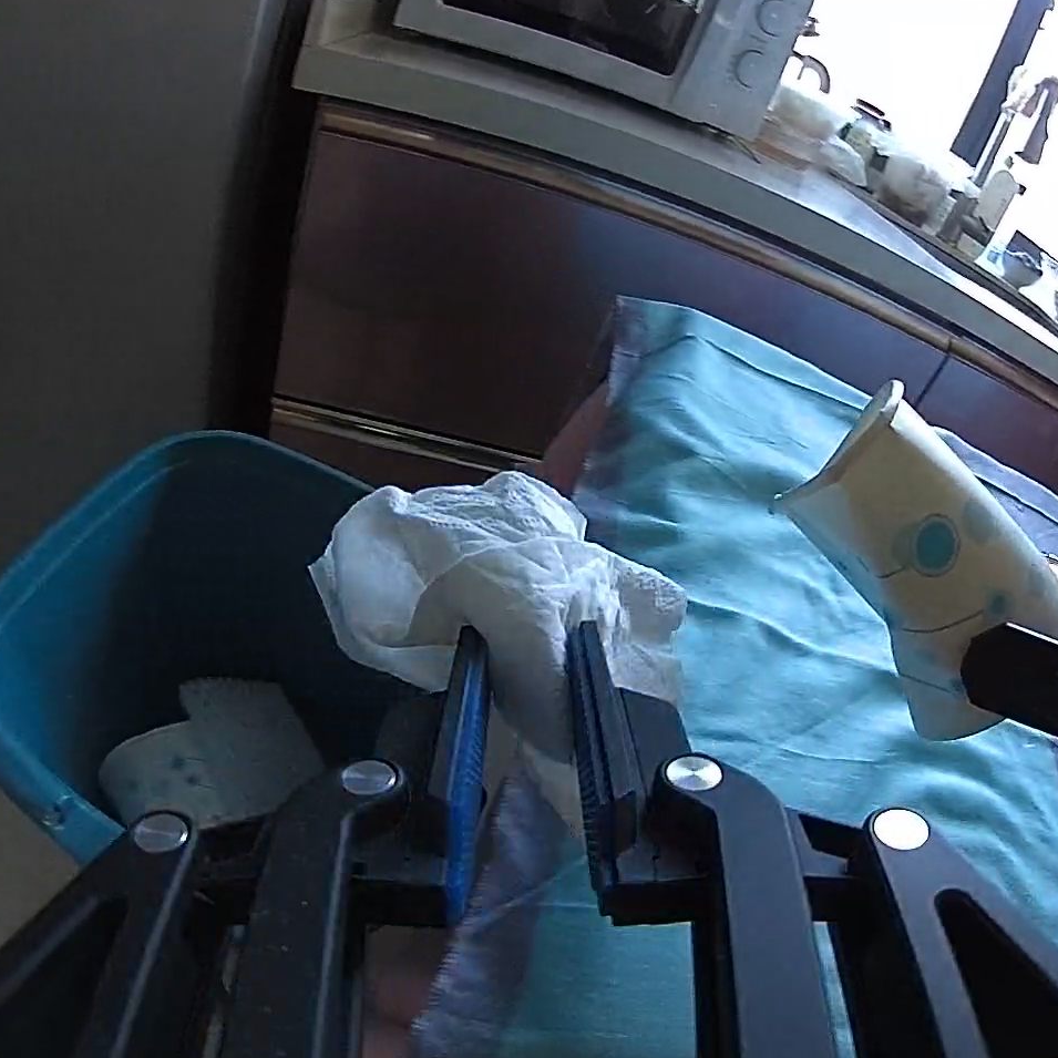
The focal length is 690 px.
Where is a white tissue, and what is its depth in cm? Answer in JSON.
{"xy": [495, 558], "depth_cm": 12.1}
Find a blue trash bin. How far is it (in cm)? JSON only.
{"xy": [175, 574], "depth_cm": 31.9}
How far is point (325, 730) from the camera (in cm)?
36.8
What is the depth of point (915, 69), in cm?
105.0
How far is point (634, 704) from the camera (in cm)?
9.7
